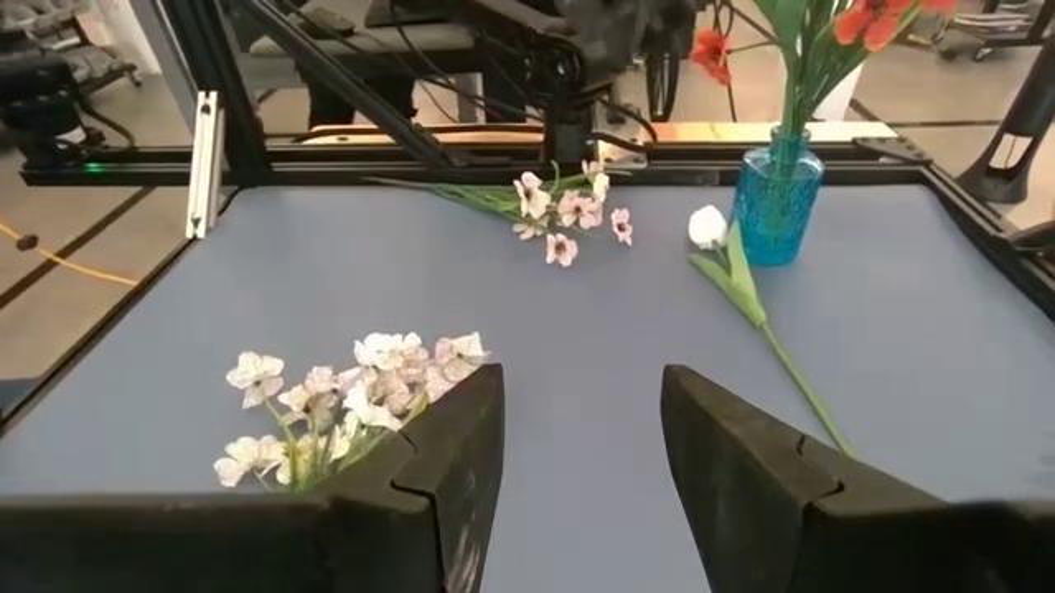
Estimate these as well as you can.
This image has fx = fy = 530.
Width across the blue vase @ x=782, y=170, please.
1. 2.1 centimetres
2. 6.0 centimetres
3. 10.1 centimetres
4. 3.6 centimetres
2
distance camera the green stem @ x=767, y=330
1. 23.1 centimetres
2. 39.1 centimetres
2
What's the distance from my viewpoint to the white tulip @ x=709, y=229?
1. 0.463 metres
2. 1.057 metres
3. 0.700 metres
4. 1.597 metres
1
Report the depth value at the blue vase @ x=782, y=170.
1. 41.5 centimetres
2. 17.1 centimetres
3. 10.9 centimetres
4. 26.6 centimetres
1
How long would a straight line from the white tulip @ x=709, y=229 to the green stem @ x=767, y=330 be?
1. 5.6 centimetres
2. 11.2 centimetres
2
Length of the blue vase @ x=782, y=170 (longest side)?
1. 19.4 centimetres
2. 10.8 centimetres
2
